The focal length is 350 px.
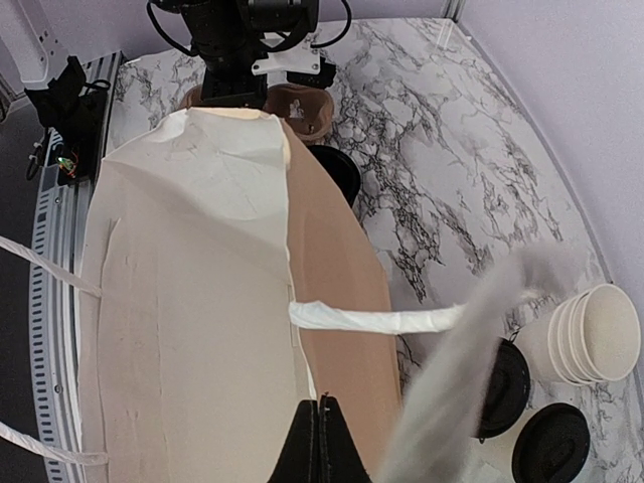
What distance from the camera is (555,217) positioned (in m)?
0.438

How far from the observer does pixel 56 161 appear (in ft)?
1.379

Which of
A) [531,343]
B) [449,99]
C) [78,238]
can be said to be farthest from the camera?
[449,99]

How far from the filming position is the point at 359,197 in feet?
1.437

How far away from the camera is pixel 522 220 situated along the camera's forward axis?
0.433m

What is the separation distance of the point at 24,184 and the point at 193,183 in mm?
495

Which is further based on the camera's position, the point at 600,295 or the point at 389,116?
the point at 389,116

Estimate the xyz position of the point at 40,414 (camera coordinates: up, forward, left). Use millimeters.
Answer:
(-228, 313, 355)

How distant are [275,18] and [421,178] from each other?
0.286m

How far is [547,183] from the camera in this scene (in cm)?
46.0

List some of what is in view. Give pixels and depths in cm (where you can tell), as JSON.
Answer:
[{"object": "paper bag", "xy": [192, 303]}, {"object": "takeout coffee", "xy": [552, 443], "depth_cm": 21.4}, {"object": "blurred pale strip", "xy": [458, 382]}]

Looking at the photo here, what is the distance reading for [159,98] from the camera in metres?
0.506

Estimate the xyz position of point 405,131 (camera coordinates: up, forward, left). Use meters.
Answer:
(0.158, 0.483, -0.134)

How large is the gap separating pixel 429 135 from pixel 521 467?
44.0 centimetres

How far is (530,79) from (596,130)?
0.168 meters

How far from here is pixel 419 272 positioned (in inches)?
15.79

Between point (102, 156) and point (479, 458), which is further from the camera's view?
point (102, 156)

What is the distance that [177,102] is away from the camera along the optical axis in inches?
19.74
